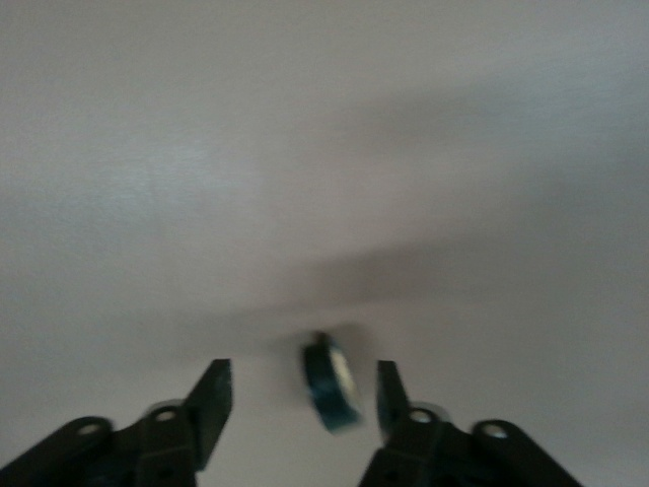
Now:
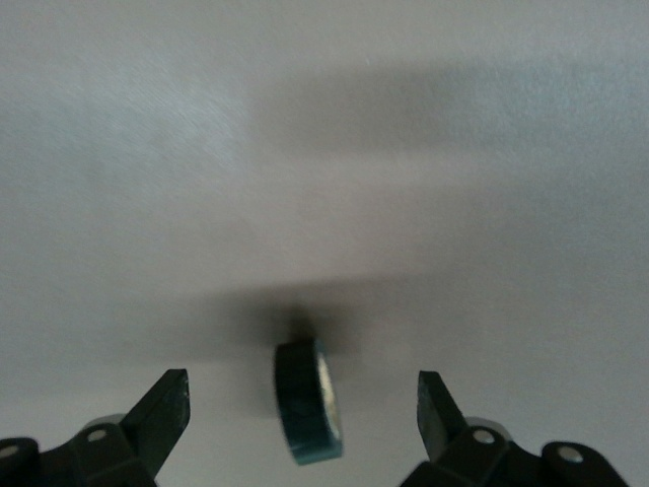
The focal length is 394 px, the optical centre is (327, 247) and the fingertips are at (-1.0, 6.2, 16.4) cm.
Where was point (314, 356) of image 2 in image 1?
[333, 351]
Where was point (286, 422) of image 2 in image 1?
[317, 403]
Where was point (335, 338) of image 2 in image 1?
[350, 337]
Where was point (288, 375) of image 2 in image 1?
[313, 367]
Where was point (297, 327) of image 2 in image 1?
[319, 327]
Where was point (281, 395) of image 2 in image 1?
[311, 382]
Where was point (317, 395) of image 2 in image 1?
[337, 377]
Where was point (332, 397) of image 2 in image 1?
[353, 385]
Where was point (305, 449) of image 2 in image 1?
[334, 423]
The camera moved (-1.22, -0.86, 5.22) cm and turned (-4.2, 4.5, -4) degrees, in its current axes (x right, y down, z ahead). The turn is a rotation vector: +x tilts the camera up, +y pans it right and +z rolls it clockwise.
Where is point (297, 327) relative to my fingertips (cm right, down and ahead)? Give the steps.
In image 1: (319, 327)
Lens distortion: small
Corrected for the turn = (319, 327) rotated by (4.2, -4.5, 4) degrees = (284, 296)
Parallax in y = 296 − 327 = -31 px
Pixels from centre = 296 − 247 = 49 px
Depth = (focal length × move down − pixels from centre × move ahead) ÷ parallax = (394 × (-0.86) − 49 × 5.22) ÷ (-31) = (-338.84 − 255.78) ÷ (-31) = -594.62 ÷ (-31) = 19.2 cm
Right of the camera = (x − centre x) × depth ÷ focal length = (297 − 327) × 19.2 ÷ 394 = -1.5 cm
Down from the camera = (y − centre y) × depth ÷ focal length = (327 − 247) × 19.2 ÷ 394 = 3.9 cm
From the fingertips = (right, down, depth) − fingertips = (-1.5, 3.9, 19.2) − (-1.0, 6.2, 16.4) = (-0.5, -2.3, 2.8) cm
Between the fingers? no
